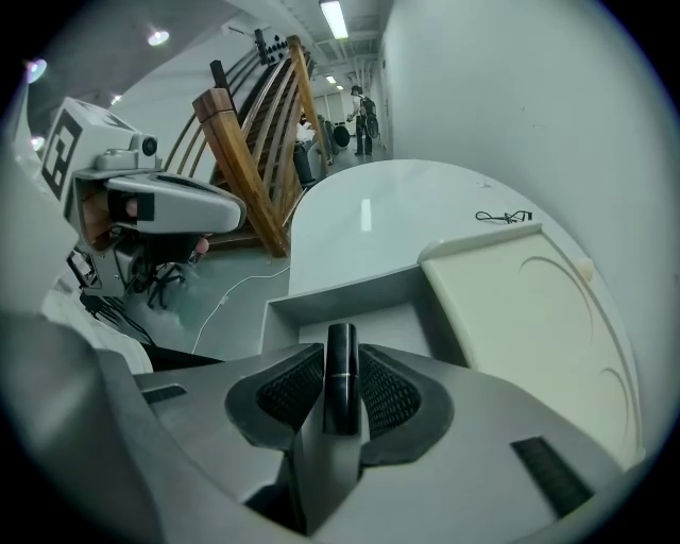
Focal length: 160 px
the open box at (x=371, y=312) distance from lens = 15.5 centimeters
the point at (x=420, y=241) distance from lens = 21.2 centimeters
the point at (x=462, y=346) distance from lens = 6.8 centimeters
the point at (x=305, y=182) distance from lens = 218.5 centimeters
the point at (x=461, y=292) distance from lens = 8.3 centimeters
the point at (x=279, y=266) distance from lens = 141.7 centimeters
